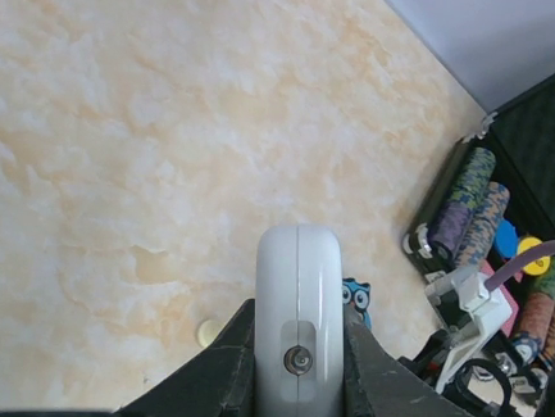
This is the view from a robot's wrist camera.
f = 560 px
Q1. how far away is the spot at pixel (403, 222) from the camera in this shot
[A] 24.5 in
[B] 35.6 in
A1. [A] 24.5 in

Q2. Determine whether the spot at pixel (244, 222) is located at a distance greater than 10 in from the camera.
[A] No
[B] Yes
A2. [B] Yes

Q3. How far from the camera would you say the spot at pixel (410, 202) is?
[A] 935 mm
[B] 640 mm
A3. [B] 640 mm

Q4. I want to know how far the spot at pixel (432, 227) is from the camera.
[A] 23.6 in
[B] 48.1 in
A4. [A] 23.6 in

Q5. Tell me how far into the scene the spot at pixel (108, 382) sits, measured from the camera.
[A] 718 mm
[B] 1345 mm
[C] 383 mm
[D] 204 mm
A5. [C] 383 mm

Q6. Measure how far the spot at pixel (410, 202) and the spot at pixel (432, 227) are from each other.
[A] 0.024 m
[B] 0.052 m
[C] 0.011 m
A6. [B] 0.052 m

